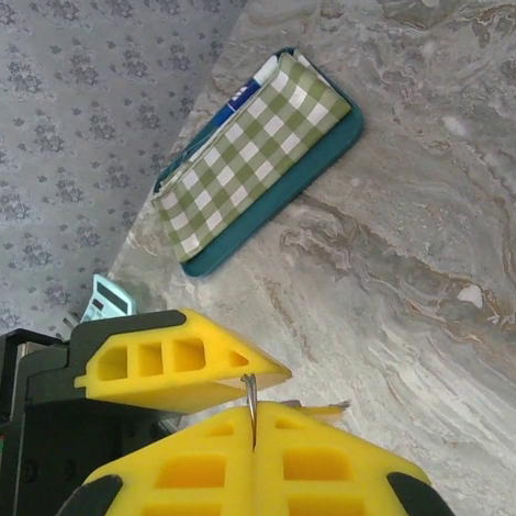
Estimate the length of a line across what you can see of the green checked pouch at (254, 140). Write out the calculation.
True span: about 30.2 cm
Edge pixels: (164, 228), (321, 77)
Span in the image = sqrt((321 - 164)^2 + (228 - 77)^2) = 218 px
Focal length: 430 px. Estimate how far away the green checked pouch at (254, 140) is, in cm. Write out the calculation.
Distance from the camera = focal length * true span / span in the image = 430 * 30.2 / 218 = 59.6 cm
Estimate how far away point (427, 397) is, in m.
0.376
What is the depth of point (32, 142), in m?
0.629
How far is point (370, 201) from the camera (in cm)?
46.8
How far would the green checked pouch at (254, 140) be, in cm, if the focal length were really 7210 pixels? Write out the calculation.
Distance from the camera = focal length * true span / span in the image = 7210 * 30.2 / 218 = 998.8 cm
